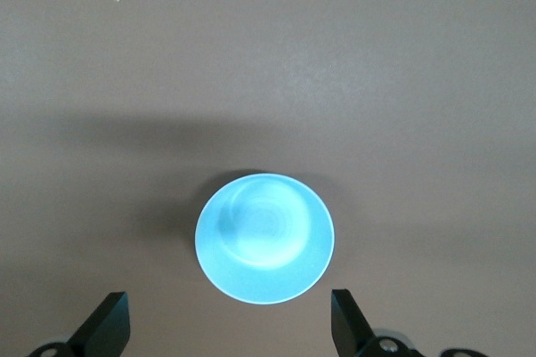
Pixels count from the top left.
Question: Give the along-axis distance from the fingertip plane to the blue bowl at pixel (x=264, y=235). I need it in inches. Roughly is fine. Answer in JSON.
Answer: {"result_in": 7}

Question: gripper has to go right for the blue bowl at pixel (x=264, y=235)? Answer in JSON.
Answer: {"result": true}

